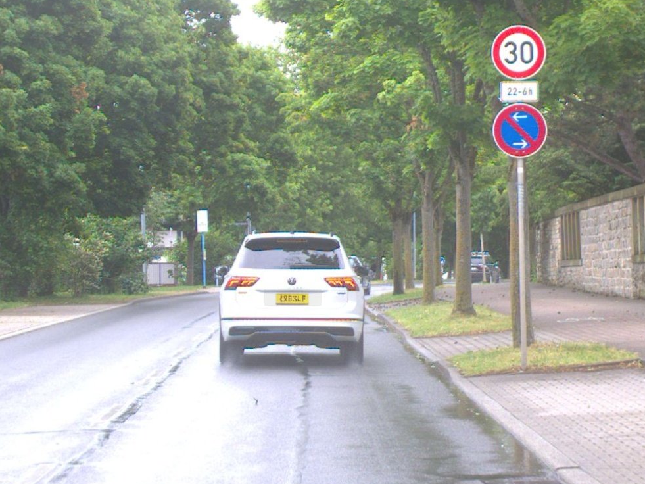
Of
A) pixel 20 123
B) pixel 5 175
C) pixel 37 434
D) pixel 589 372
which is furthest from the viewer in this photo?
pixel 5 175

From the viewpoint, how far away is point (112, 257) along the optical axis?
226 ft

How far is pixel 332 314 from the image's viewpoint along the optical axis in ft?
89.0

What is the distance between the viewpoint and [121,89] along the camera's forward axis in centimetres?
6415

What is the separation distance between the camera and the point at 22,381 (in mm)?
23764

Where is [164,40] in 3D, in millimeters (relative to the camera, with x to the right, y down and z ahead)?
(-4405, -5589, 62908)

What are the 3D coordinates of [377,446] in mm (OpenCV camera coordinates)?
(399, 1487, 16462)

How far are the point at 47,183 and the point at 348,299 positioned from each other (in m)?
28.0

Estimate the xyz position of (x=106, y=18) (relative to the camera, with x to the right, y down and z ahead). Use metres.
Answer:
(-5.18, -5.31, 54.09)

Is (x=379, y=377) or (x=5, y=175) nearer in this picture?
(x=379, y=377)

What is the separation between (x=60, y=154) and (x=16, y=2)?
3.63m

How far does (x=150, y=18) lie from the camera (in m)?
62.8

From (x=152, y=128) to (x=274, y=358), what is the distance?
35826mm

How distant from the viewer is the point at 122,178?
64.5 m

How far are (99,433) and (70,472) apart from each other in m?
2.78

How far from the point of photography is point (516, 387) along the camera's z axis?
22.5 metres

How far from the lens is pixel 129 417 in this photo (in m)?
19.3

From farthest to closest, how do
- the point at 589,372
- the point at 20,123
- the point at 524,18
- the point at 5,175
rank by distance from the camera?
the point at 5,175 → the point at 20,123 → the point at 524,18 → the point at 589,372

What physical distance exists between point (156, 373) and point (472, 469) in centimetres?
1071

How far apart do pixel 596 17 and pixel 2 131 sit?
24.8m

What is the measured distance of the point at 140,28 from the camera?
6268cm

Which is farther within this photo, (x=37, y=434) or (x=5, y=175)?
(x=5, y=175)

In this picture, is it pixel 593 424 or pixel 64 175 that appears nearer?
pixel 593 424
